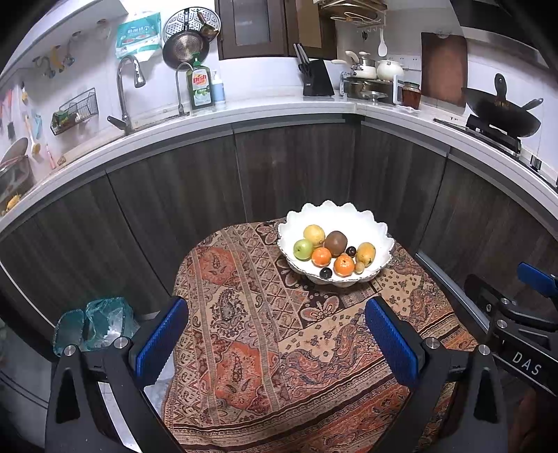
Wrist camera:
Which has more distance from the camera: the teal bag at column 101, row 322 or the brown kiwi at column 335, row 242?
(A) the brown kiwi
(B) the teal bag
(B)
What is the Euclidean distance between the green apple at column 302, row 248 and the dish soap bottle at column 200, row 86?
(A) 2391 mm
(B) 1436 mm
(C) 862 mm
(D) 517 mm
(C)
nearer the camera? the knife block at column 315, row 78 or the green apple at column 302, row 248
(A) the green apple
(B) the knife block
(A)
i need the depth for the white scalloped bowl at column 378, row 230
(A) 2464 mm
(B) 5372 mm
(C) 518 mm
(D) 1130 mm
(C)
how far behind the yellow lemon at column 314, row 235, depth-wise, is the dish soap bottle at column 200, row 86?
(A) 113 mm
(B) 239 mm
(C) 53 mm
(B)
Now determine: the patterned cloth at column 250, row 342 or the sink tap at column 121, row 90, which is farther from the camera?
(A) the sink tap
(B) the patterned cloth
(A)
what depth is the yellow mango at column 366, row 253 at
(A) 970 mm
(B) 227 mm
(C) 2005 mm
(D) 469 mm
(D)
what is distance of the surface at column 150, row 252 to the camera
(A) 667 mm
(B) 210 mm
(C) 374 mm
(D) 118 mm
(A)
